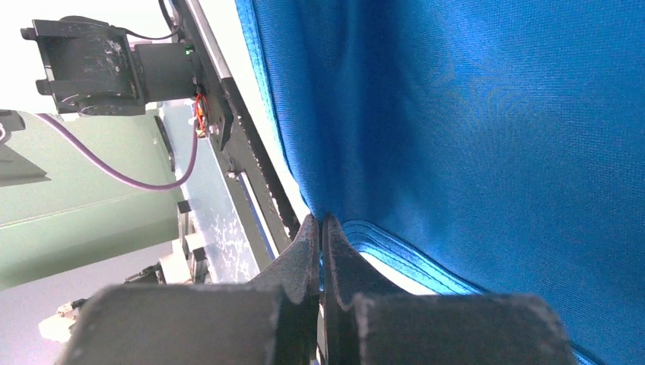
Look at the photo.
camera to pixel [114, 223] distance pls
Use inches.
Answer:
about 65.0 inches
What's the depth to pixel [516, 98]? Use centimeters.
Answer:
about 10.3 centimeters
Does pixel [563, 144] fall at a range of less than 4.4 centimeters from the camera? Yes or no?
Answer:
no
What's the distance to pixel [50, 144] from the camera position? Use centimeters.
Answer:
about 124.0 centimeters
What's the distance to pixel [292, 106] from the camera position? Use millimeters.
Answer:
about 124 millimeters
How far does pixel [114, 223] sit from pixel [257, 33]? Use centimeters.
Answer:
about 187.8 centimeters
